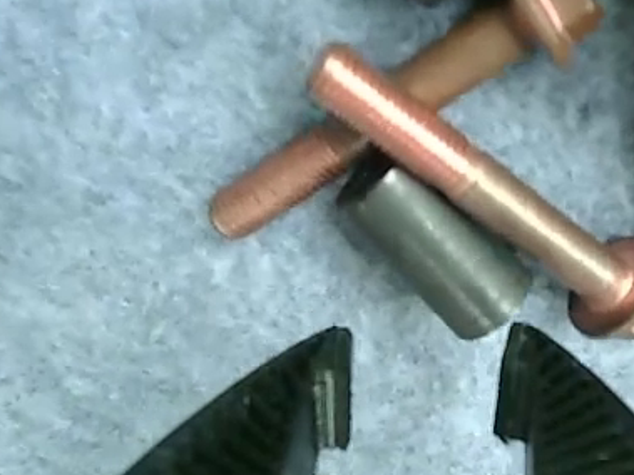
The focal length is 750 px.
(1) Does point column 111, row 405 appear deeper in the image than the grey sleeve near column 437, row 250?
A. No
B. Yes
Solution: B
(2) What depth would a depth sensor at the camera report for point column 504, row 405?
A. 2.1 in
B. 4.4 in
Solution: B
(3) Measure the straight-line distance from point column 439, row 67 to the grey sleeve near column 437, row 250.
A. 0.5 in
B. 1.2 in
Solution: B
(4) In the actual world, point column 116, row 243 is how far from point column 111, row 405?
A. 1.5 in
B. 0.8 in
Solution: A
